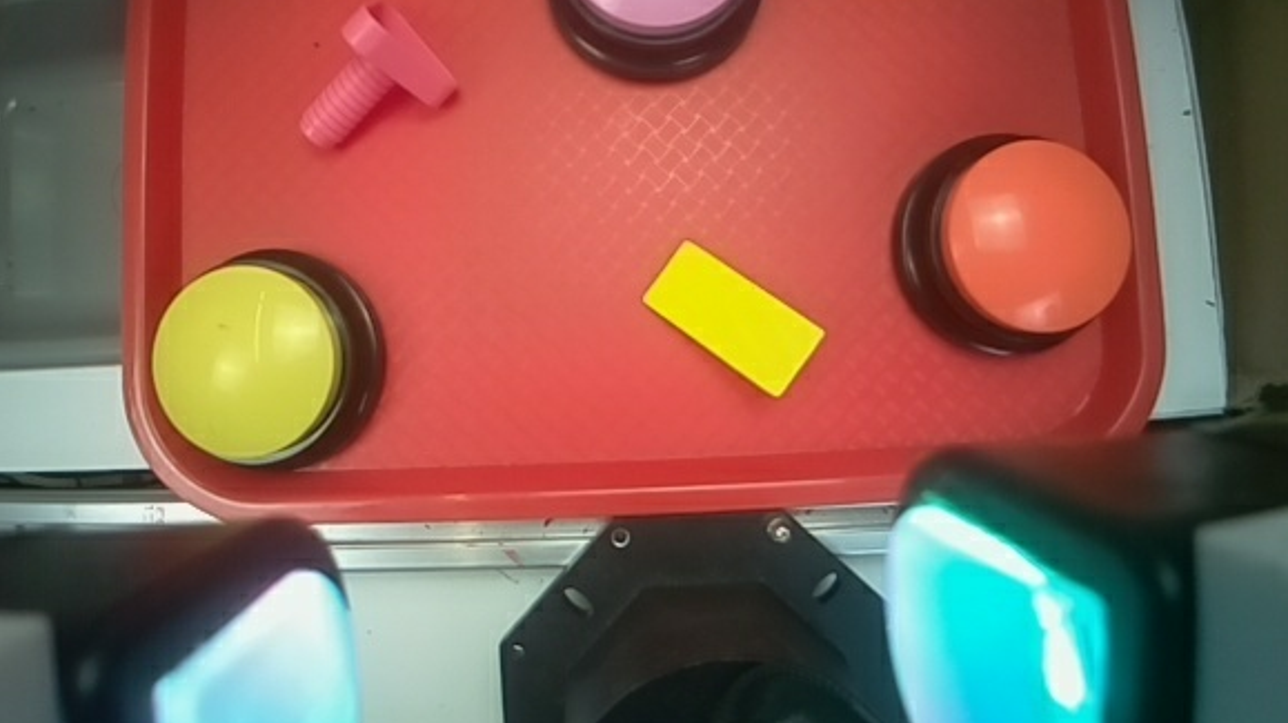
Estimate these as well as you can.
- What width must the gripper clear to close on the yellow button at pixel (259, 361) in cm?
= 6.9
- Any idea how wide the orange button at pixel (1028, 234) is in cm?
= 6.8
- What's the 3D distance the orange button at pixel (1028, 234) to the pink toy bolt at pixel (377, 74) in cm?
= 24.4
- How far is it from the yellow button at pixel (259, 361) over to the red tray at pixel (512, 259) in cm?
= 9.9
